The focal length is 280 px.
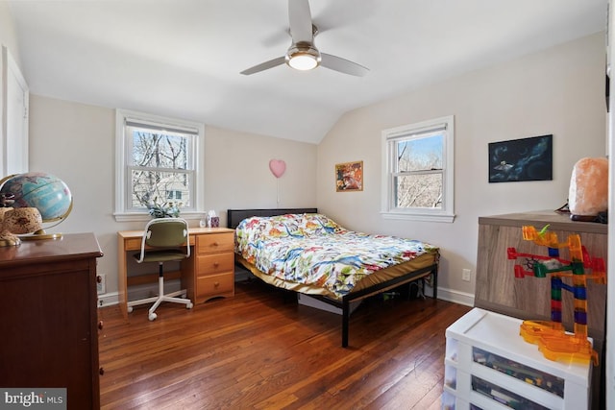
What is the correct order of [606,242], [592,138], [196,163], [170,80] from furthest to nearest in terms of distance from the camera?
[196,163], [170,80], [592,138], [606,242]

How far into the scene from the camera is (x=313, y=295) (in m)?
2.35

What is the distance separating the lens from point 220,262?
3082mm

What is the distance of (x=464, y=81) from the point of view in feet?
9.49

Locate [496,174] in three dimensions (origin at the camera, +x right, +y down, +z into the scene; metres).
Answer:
(1.79, -0.29, 2.69)

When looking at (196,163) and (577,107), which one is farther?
(196,163)

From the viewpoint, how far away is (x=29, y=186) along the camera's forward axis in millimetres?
1298

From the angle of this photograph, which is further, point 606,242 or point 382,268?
point 382,268

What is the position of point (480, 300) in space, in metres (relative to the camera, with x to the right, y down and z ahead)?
(0.82, 0.45, 1.34)

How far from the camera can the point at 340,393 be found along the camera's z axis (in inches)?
63.2

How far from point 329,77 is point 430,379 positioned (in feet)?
9.08

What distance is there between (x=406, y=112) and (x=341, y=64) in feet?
4.90

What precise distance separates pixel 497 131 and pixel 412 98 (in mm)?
1002

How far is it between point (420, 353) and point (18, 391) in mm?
2121

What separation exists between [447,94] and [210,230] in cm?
294

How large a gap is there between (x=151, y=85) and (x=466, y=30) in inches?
111

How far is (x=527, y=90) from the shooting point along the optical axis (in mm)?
2529

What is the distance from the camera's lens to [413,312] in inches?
108

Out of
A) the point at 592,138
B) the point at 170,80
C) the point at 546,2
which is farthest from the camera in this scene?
the point at 170,80

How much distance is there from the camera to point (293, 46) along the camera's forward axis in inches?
75.2

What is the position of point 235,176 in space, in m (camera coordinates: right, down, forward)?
(-0.95, -0.38, 3.77)

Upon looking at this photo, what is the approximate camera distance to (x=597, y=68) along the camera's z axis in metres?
2.19

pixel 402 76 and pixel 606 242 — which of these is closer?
pixel 606 242
